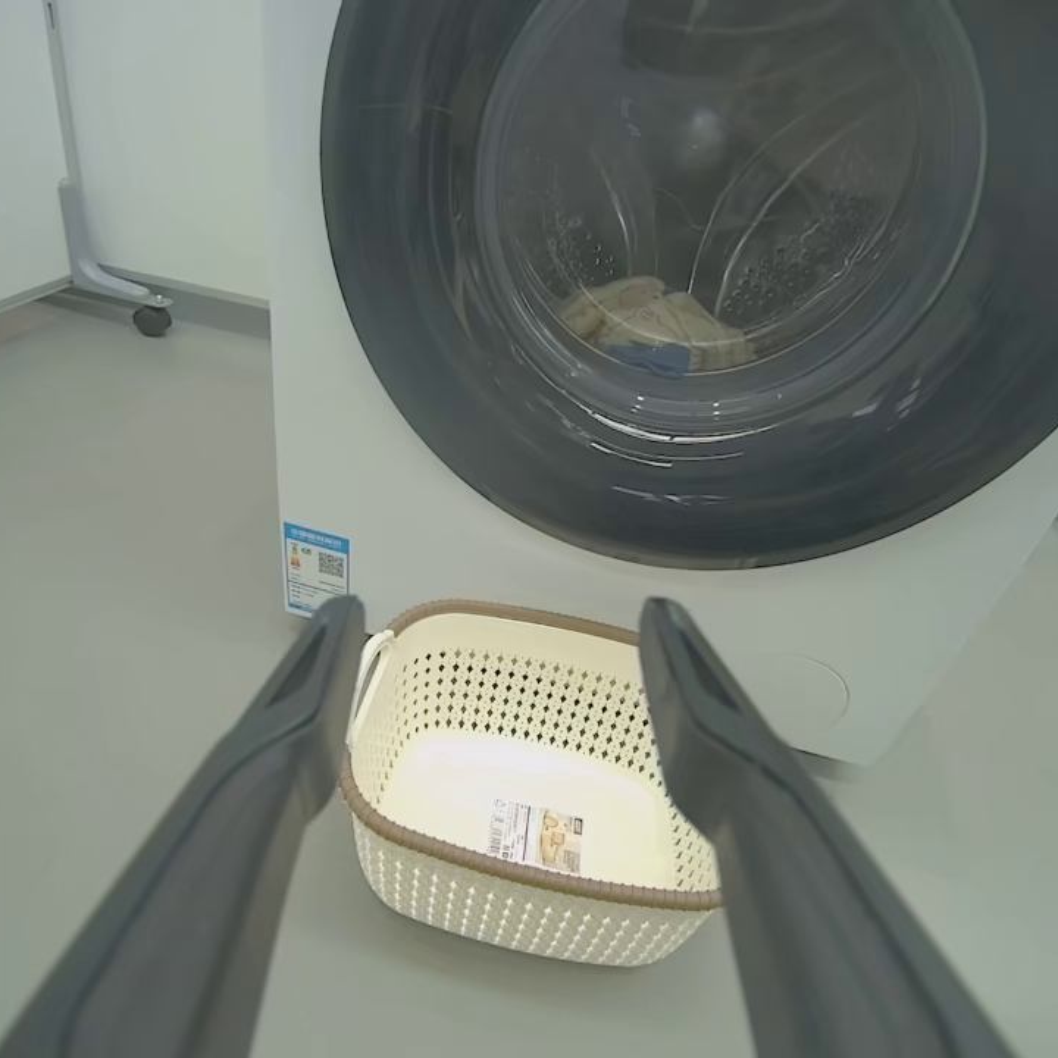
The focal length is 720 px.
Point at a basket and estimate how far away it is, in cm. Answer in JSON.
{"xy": [463, 820], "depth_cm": 57.0}
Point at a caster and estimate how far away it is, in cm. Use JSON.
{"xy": [150, 318], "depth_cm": 127.4}
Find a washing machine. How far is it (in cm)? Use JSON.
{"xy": [725, 254], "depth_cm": 47.3}
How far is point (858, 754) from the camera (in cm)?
63.5
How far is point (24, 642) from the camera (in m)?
0.673
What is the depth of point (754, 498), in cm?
47.9
